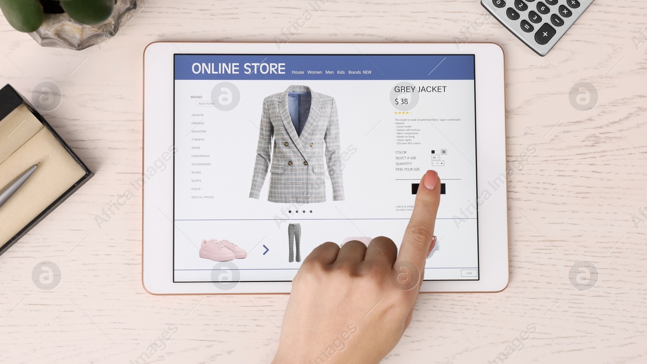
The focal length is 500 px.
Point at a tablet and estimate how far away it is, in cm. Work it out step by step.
Pixel: (318, 160)
Edge pixels: (143, 171), (504, 148)
Apparent span = √((504 - 143)² + (171 - 148)²) = 362 px
True span ≈ 24.4 cm
Distance from the camera = focal length × true span / apparent span = 500 × 24.4 / 362 = 33.7 cm
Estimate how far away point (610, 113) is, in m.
0.350
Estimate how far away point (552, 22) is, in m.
0.344
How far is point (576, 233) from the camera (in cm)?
34.7
